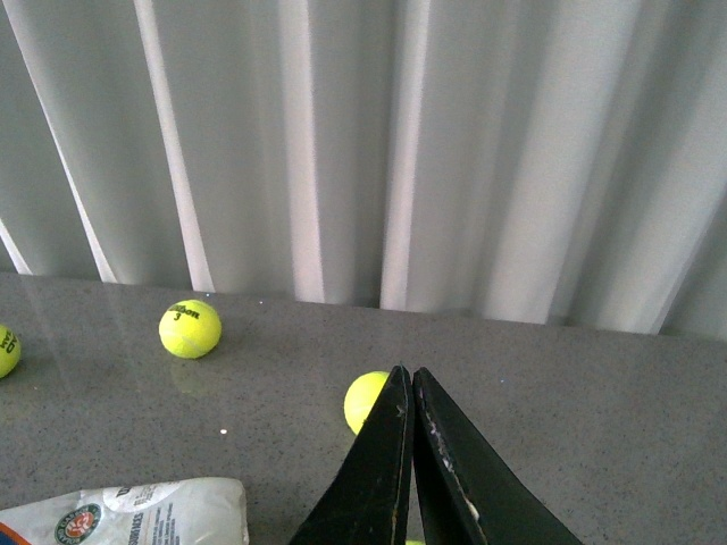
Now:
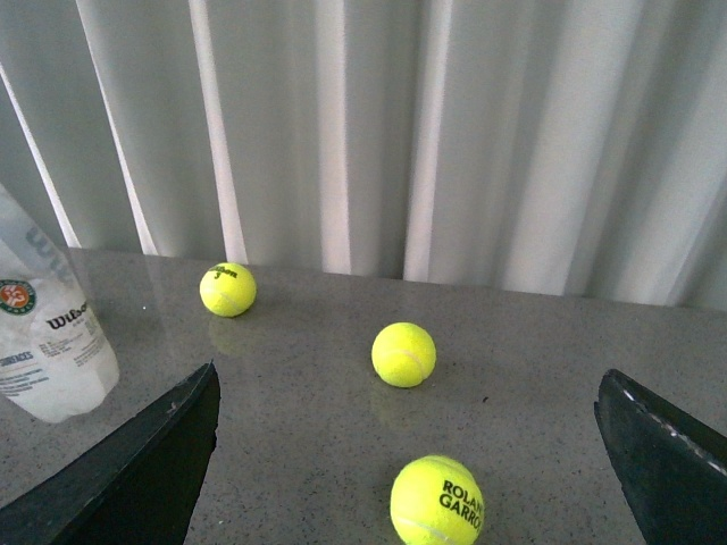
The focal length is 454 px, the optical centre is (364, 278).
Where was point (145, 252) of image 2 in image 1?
[103, 279]
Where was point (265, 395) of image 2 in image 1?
[229, 455]
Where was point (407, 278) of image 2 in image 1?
[384, 306]
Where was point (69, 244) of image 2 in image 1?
[19, 271]
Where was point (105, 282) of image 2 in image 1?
[56, 315]
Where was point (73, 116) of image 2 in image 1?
[13, 134]
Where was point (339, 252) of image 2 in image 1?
[311, 278]
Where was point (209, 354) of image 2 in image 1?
[169, 405]
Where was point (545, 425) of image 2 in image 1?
[529, 483]
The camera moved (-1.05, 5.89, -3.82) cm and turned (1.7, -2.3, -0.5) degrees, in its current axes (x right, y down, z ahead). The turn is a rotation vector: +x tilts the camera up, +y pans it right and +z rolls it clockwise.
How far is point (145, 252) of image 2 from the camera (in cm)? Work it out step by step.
Match in image 1: (103, 279)
Lens distortion: small
Corrected for the turn = (103, 279) rotated by (-1.7, 2.3, 0.5) degrees = (127, 290)
Disparity in y = 290 - 252 = 38 px
Pixels from centre = 290 - 278 = 12 px
Depth = (focal length · move down - pixels from centre · move ahead) / disparity = (454 · 5.89 - 12 · (-3.82)) / 38 = (2674.06 - (-45.84)) / 38 = 2719.9 / 38 = 71.6 cm
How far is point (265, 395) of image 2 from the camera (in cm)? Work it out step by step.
Match in image 1: (229, 455)
Lens distortion: small
Corrected for the turn = (229, 455) rotated by (-1.7, 2.3, 0.5) degrees = (246, 468)
Disparity in y = 468 - 395 = 73 px
Pixels from centre = 468 - 278 = 190 px
Depth = (focal length · move down - pixels from centre · move ahead) / disparity = (454 · 5.89 - 190 · (-3.82)) / 73 = (2674.06 - (-725.8)) / 73 = 3399.86 / 73 = 46.6 cm
